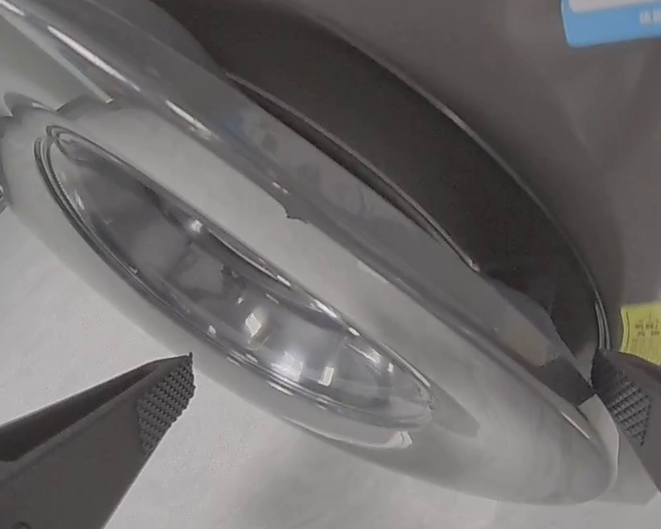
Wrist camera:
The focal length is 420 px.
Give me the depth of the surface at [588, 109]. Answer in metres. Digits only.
0.075
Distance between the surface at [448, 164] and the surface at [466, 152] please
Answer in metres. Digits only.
0.008
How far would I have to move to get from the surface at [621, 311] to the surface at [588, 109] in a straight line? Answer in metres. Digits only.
0.084
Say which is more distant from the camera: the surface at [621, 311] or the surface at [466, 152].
surface at [621, 311]
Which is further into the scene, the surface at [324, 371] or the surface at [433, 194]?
surface at [324, 371]
